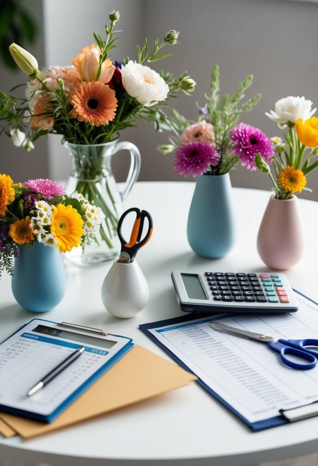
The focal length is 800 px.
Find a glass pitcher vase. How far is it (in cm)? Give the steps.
Position in the image: (100, 194)
Edge pixels: (97, 264), (104, 143)
Apparent size = sqrt((104 - 97)^2 + (264 - 143)^2) = 121 px
True size: about 19.3 cm
Depth = focal length * true size / apparent size = 800 * 19.3 / 121 = 127.6 cm
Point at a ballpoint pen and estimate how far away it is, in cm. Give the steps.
Position in the image: (56, 370)
Edge pixels: (27, 395), (84, 347)
Apparent size = sqrt((84 - 27)^2 + (395 - 347)^2) = 75 px
True size: about 9.2 cm
Depth = focal length * true size / apparent size = 800 * 9.2 / 75 = 98.1 cm
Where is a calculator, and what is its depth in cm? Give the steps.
Position in the image: (233, 291)
Edge pixels: (175, 289), (295, 296)
Apparent size = sqrt((295 - 175)^2 + (296 - 289)^2) = 120 px
True size: about 17.3 cm
Depth = focal length * true size / apparent size = 800 * 17.3 / 120 = 115.3 cm
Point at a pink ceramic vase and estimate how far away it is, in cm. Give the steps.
Position in the image: (281, 233)
Edge pixels: (278, 269), (284, 200)
Apparent size = sqrt((284 - 278)^2 + (269 - 200)^2) = 69 px
True size: about 11.0 cm
Depth = focal length * true size / apparent size = 800 * 11.0 / 69 = 127.5 cm
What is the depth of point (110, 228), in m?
1.278
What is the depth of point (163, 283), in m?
1.222
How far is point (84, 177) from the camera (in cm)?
125.2
